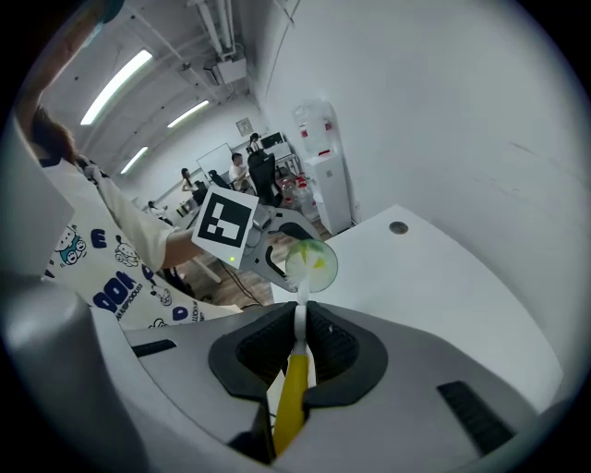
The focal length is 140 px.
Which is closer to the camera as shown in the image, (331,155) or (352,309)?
(352,309)

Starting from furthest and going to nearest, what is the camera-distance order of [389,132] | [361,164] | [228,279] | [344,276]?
[228,279], [361,164], [389,132], [344,276]

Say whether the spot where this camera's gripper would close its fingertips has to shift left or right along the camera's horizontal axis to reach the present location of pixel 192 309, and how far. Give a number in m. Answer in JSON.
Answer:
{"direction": "left", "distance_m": 0.168}

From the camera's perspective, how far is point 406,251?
36.7 centimetres

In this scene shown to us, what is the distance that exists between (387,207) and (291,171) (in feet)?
9.570

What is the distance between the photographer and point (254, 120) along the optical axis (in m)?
3.614

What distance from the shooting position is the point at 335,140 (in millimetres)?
1045

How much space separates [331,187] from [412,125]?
2.797ft

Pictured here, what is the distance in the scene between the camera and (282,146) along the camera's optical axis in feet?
7.660

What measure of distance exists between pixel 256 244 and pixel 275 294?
28.7 centimetres

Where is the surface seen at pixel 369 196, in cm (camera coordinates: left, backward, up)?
(-54.0, -102.4, 30.8)

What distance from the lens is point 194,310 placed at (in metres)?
0.178

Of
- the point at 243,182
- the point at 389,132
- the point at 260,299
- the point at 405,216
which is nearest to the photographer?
the point at 405,216

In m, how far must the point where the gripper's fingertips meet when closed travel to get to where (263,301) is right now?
1.423

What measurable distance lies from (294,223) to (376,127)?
850mm

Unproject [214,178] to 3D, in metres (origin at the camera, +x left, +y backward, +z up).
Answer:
(2.058, -2.887, 1.341)

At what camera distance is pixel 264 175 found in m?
1.620

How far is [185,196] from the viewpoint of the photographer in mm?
3919

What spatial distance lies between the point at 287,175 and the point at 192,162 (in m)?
3.303

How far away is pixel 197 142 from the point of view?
3355 mm

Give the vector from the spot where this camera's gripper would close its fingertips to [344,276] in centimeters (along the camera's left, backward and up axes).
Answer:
(-13.2, -28.0, -6.7)

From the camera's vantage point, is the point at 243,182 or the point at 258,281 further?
the point at 243,182

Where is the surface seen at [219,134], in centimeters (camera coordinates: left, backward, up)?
(258.7, -348.1, 317.9)

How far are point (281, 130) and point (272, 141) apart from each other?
347 mm

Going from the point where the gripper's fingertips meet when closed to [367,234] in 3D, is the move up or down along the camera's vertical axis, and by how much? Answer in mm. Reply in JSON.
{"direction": "up", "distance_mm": 57}

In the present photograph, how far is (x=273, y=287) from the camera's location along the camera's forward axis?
0.426 metres

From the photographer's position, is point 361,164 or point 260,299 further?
point 260,299
